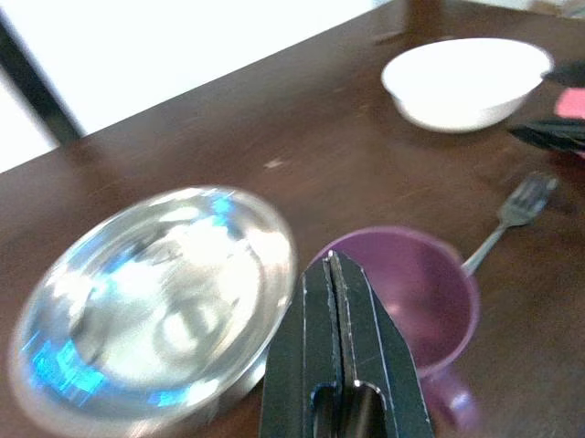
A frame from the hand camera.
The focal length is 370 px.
From the camera's viewpoint, is pixel [526, 270] closer in than pixel [321, 370]?
1. No
2. Yes
1
When you look at this photo, can you tell me which of the two, pixel [176, 380] or pixel [500, 237], is positioned farther away from the camera that took it?
1. pixel [176, 380]
2. pixel [500, 237]
2
Where along the depth axis is pixel [27, 232], counting from the camera?
1. 249mm
2. 412mm
2
Tell me the distance between pixel [176, 380] and pixel [315, 329].
1. 193mm
2. 127mm
1
Is pixel [167, 315] in front of pixel [315, 329], as seen from the camera?
1. No
2. Yes
1
Distance, pixel [167, 315] to pixel [321, 370]?
1. 69mm
2. 225mm
3. 125mm
4. 406mm
2
